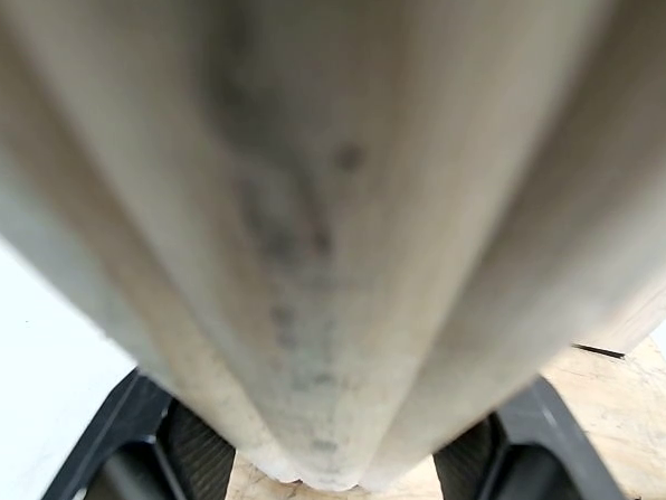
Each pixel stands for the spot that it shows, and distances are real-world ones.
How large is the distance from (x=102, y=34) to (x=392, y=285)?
1.50 inches

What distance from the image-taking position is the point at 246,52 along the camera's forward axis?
0.03m

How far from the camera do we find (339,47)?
0.03m

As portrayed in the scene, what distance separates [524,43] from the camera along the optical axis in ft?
0.10

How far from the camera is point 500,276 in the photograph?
41 mm

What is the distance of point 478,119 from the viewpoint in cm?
3.4

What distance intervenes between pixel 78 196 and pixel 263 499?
0.10 m

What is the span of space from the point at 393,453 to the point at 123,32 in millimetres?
75

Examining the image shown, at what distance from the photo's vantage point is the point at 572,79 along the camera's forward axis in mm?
33

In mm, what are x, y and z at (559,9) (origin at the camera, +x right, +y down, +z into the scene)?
(20, -21, 31)

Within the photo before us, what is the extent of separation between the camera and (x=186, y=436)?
0.06 meters

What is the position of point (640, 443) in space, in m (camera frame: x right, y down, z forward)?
(0.126, 0.079, 0.132)

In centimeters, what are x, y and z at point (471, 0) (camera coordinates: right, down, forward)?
(1.2, -2.1, 3.0)

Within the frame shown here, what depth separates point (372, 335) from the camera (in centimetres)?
4.6

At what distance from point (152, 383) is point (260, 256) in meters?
0.04

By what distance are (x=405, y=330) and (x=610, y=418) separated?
0.510ft

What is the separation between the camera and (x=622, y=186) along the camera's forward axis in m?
0.04

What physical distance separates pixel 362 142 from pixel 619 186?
1.08 inches
